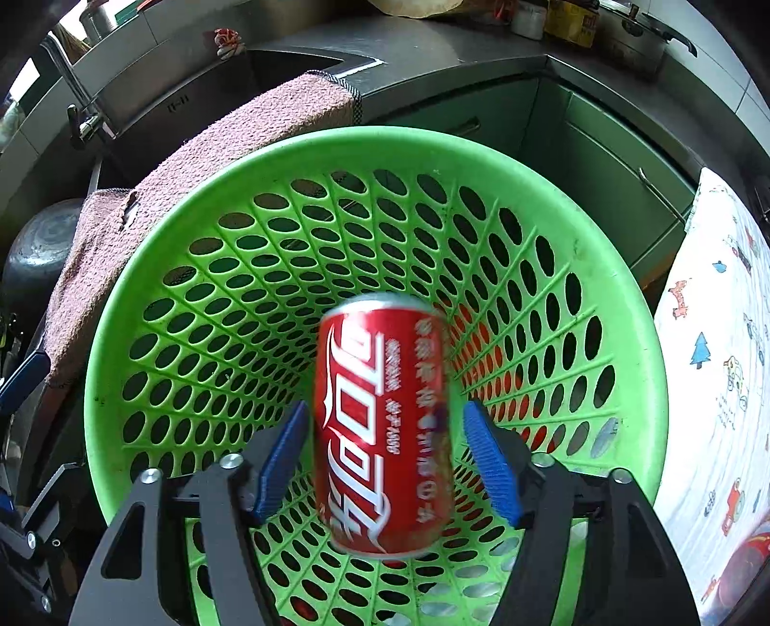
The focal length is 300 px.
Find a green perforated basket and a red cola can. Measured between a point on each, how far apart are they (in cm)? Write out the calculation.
Green perforated basket: pixel (159, 270), depth ≈ 12.8 cm
Red cola can: pixel (383, 424), depth ≈ 8.9 cm
Offset across the image ≈ 13.9 cm
Depth offset = 12.8 − 8.9 = 3.9 cm
Total distance = √(offset across the image² + depth offset²) = √(13.9² + 3.9²) = 14.4 cm
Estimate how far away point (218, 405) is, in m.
0.193
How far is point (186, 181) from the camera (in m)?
0.172
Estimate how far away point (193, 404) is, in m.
0.168
